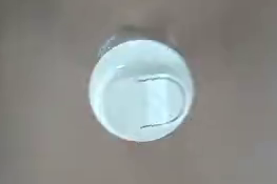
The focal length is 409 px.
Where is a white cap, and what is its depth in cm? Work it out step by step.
Location: (140, 90)
Endpoints: (88, 90), (194, 90)
Apparent size = 194 - 88 = 106 px
Real size ~ 5.6 cm
Distance = focal length * real size / apparent size = 409 * 5.6 / 106 = 21.6 cm
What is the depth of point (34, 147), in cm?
46.3
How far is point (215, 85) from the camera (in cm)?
46.1
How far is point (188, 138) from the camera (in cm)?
46.6
